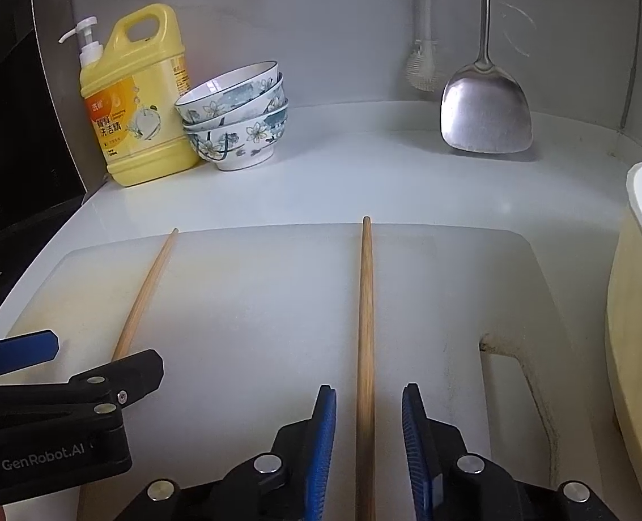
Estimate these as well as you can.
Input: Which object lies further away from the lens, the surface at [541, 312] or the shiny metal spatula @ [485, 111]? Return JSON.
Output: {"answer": "shiny metal spatula @ [485, 111]"}
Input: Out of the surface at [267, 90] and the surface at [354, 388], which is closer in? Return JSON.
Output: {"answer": "surface at [354, 388]"}
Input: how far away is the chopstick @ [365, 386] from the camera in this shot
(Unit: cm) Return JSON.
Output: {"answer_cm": 12.9}
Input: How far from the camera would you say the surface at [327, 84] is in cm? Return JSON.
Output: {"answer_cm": 38.2}
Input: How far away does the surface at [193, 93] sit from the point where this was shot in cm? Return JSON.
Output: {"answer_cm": 35.1}
